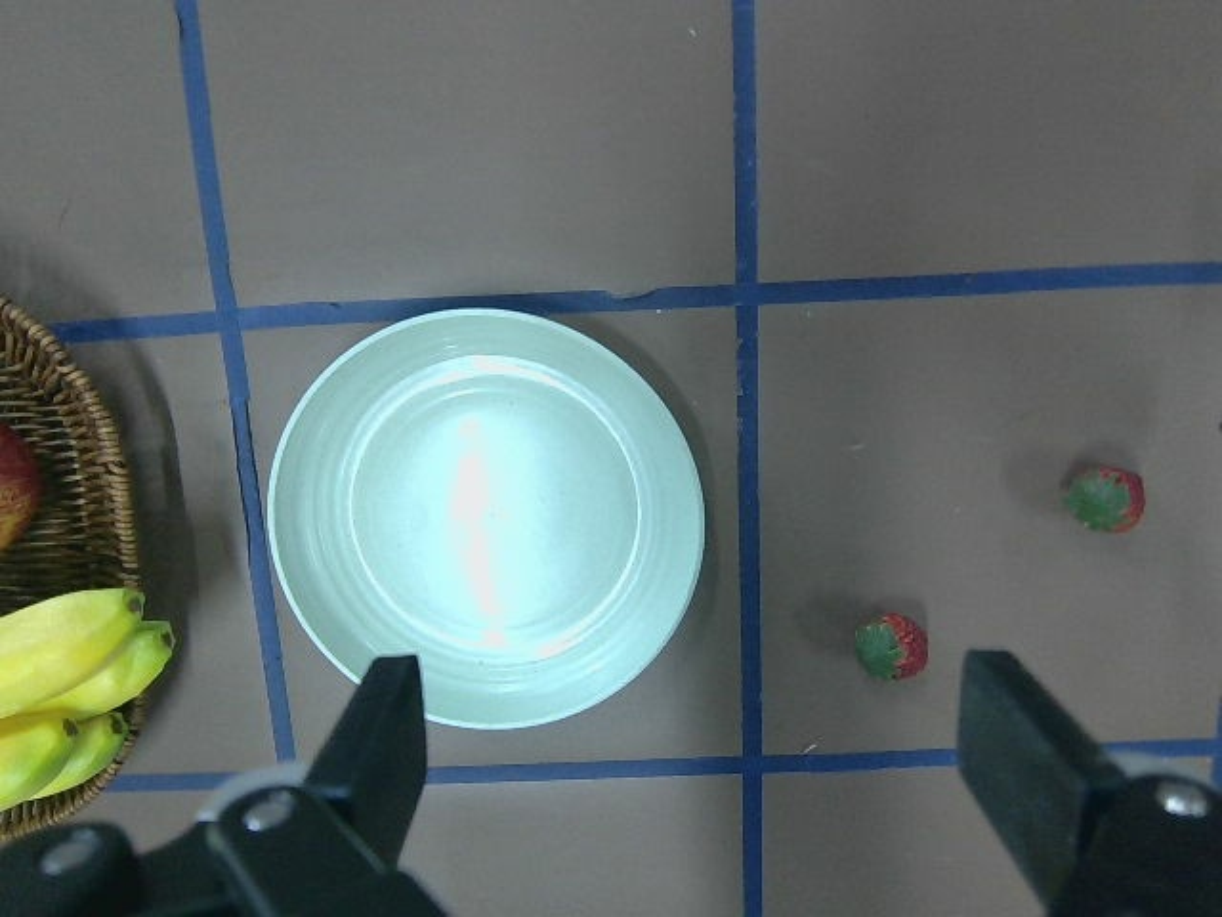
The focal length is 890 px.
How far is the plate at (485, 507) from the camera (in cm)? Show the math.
Real span ≈ 19.8 cm
Edges: (293, 417), (682, 616)
Apparent span = sqrt((682 - 293)^2 + (616 - 417)^2) = 437 px
Distance = focal length * real span / apparent span = 890 * 19.8 / 437 = 40.3 cm
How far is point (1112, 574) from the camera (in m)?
0.432
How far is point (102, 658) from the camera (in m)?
0.356
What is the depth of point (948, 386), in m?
0.414
